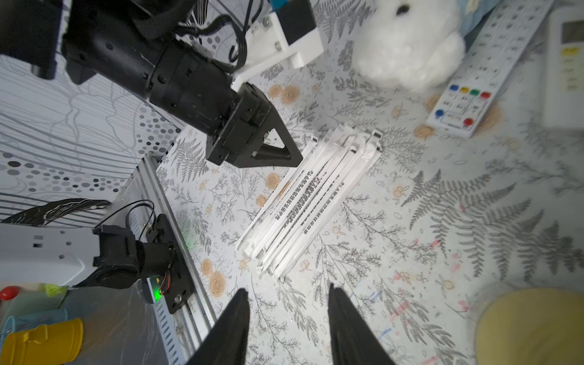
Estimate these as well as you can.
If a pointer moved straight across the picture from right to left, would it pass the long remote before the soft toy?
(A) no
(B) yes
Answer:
(B) yes
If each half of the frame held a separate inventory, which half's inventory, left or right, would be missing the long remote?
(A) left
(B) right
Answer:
(A) left
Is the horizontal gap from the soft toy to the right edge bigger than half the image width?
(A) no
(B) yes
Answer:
(A) no
